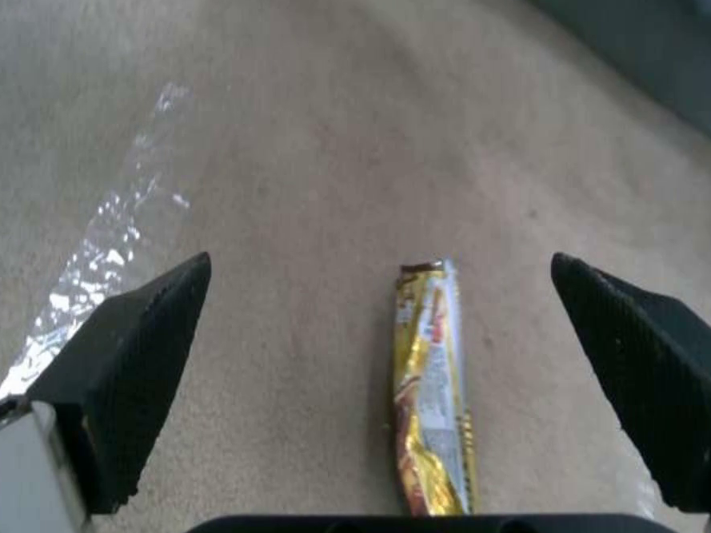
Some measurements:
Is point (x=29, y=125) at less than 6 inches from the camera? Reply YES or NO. NO
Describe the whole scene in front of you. You are looking down at a plain brownish-grey surface with your black gripper fingers on either side. A shiny gold packet with red and white parts lies between them near the bottom, and a strip of clear, crinkled plastic stretches along the left. A dark, blurry object fills the top right corner.
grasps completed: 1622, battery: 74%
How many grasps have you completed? 1622 grasps
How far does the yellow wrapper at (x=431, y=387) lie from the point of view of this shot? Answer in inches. 9.0
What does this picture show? It shows a shiny gold packet with red and white parts lying on a brownish-grey surface between your two black gripper fingers, with a clear, crinkly piece of plastic off to the left.
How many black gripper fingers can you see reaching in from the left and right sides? You can see two black gripper fingers, one on each side.
